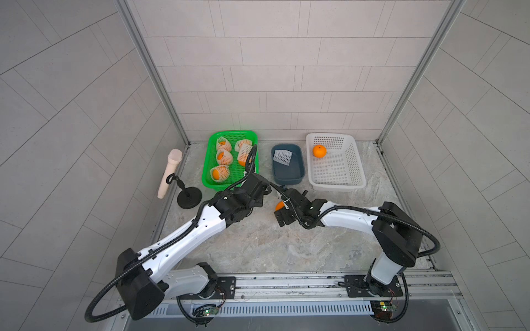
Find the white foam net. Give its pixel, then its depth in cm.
(283, 156), 108.8 cm
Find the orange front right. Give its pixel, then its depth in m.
(319, 151), 1.122 m
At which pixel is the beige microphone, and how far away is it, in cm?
(174, 155), 76.3 cm
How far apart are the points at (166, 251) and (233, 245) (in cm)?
45.9
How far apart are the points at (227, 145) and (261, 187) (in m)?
0.61
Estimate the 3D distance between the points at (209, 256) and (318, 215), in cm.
49.4
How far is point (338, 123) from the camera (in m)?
1.18
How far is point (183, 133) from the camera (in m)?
1.19
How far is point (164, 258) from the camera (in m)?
0.41
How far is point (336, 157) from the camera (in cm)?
114.7
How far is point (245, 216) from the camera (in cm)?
55.3
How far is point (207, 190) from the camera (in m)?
1.00
